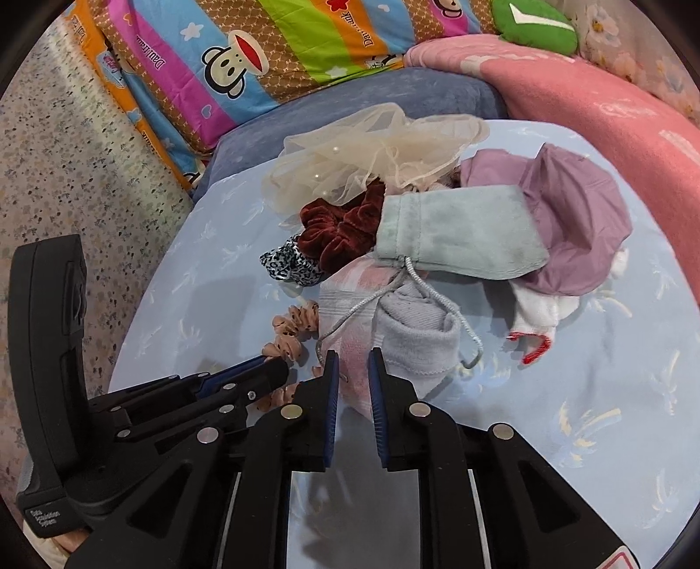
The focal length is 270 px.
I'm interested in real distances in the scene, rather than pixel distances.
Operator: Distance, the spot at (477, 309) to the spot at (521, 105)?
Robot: The spot at (477, 309) and the spot at (521, 105) sit about 54.1 cm from each other.
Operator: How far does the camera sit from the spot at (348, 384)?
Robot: From where the picture was taken, the spot at (348, 384) is about 13.0 cm away.
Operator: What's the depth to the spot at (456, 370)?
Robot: From where the picture was taken, the spot at (456, 370) is about 14.8 cm away.
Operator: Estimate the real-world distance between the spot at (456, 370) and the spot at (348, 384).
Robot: The actual distance between the spot at (456, 370) and the spot at (348, 384) is close to 6.6 cm.
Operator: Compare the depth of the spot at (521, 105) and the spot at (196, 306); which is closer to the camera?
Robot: Between the spot at (521, 105) and the spot at (196, 306), the one that comes first in depth is the spot at (196, 306).
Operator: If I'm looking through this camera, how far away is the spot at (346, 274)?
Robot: From the lens, the spot at (346, 274) is about 14.3 cm away.
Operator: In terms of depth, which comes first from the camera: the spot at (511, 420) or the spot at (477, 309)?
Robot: The nearer to the camera, of the spot at (511, 420) and the spot at (477, 309), is the spot at (511, 420).
